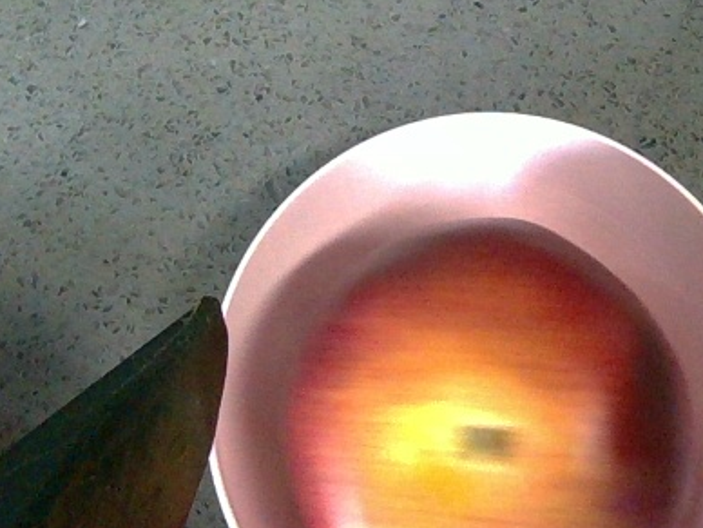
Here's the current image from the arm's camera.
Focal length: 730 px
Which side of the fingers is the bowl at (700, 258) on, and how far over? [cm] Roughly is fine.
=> right by 5 cm
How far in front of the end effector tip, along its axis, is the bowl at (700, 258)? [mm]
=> 51 mm
